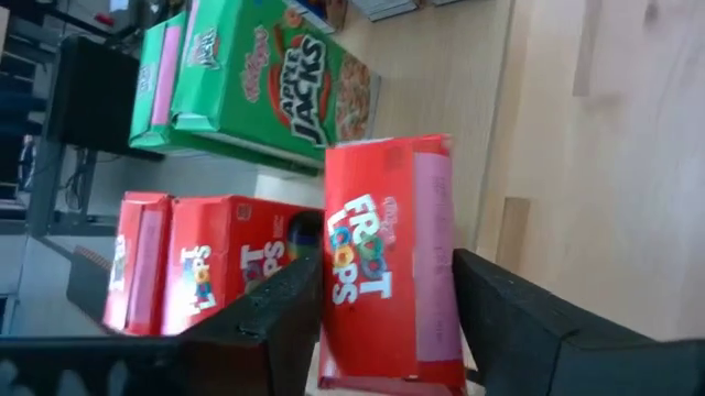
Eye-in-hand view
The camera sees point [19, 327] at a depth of 365 cm.
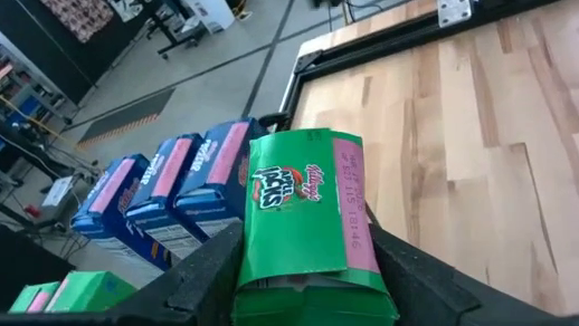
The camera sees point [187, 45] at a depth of 451 cm.
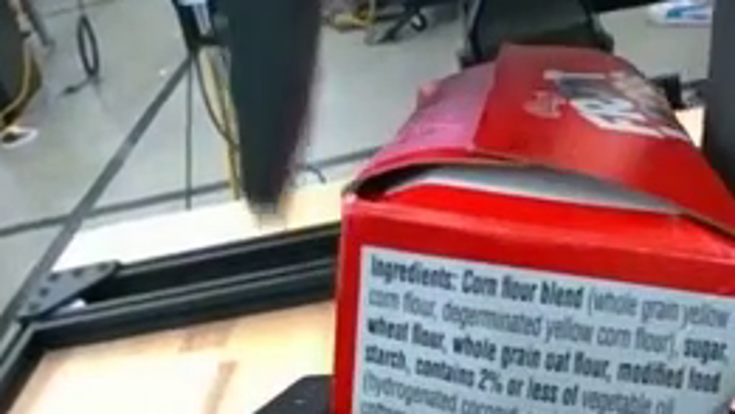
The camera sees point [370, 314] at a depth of 9 cm.
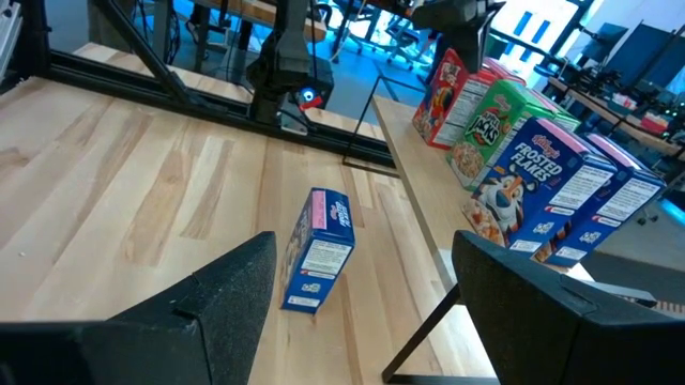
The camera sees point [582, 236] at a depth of 33 cm.
